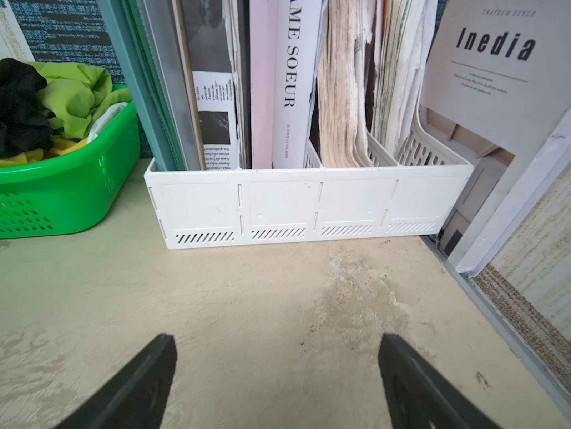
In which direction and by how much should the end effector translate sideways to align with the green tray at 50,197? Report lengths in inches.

Left: 8.7 inches

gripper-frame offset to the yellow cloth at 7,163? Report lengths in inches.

Left: 9.5 inches; up: 1.2 inches; forward: 5.6 inches

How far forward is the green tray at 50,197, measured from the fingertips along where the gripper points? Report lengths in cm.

Roughly 14.8 centimeters

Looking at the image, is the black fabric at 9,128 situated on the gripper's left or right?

Left

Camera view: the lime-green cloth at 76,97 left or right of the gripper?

Left

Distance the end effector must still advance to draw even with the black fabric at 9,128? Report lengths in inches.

Roughly 6.3 inches

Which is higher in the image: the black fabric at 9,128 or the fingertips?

The black fabric at 9,128

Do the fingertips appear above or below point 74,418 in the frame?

Above

